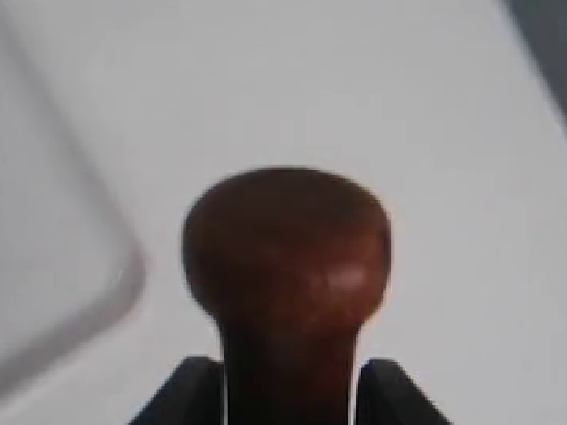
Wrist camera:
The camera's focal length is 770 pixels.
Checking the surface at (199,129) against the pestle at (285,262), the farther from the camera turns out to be the surface at (199,129).
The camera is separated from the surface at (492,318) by 41 centimeters.
